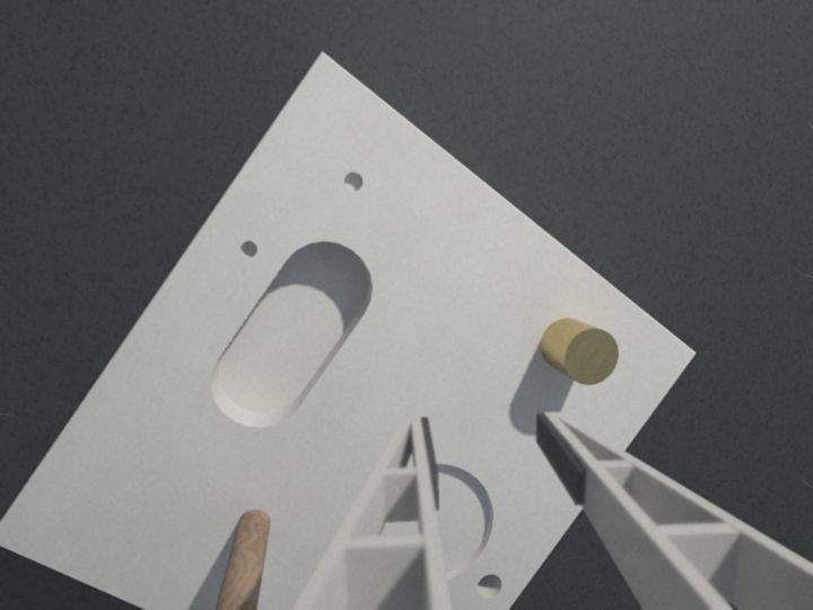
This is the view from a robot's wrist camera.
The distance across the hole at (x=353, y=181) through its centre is 0.006 metres.
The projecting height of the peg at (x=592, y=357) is 0.019 metres.
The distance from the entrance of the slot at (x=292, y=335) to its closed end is 0.014 metres.
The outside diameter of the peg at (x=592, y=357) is 0.021 metres.
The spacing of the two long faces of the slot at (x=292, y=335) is 0.033 metres.
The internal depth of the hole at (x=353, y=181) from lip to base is 0.003 metres.
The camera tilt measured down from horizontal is 76°.
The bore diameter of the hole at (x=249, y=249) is 0.006 metres.
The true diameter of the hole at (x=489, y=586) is 0.011 metres.
